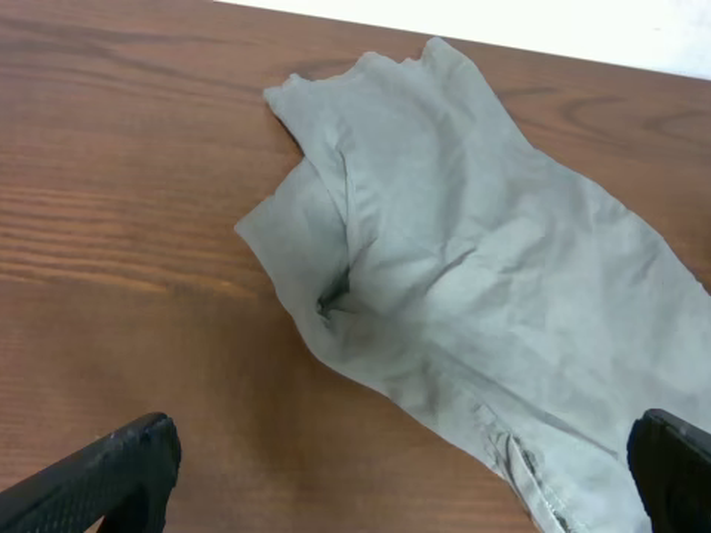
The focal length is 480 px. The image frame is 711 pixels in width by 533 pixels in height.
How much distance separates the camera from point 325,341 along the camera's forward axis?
0.34 metres

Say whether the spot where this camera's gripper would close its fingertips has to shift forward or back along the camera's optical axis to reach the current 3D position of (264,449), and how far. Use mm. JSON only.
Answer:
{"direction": "forward", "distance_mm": 208}

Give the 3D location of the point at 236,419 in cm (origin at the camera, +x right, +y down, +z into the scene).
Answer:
(-7.4, 9.6, 31.1)

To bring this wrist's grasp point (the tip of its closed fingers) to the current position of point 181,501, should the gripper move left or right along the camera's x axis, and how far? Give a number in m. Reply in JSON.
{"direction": "left", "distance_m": 0.108}

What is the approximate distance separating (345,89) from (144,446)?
0.43 meters

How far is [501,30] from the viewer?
1.759 ft

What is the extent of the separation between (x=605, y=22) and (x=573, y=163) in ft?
0.65

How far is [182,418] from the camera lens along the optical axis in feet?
1.01

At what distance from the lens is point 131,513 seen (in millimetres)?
86

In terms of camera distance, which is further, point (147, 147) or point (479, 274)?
point (147, 147)

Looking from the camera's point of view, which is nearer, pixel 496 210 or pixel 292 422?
pixel 292 422

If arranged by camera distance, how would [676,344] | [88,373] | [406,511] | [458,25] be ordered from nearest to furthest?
1. [406,511]
2. [88,373]
3. [676,344]
4. [458,25]

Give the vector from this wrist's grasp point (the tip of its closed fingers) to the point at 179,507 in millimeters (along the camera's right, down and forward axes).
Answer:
(-109, 103, 189)

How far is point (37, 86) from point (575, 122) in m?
0.51

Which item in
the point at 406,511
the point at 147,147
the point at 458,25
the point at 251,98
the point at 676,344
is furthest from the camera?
the point at 458,25

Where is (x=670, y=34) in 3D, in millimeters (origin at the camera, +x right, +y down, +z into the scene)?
(370, -274, 525)

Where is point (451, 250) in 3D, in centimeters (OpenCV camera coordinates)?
(7.8, -1.3, 38.3)

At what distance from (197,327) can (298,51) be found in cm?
31.3

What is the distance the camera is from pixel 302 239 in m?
0.37

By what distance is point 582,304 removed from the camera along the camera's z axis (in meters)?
0.37

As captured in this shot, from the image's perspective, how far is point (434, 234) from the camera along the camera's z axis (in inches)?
15.38

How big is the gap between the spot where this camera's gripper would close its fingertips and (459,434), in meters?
0.24

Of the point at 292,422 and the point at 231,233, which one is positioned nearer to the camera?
the point at 292,422

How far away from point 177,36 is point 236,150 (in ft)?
0.53

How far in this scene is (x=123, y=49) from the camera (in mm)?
473

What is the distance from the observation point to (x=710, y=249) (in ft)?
1.39

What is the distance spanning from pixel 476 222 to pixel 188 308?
0.760 ft
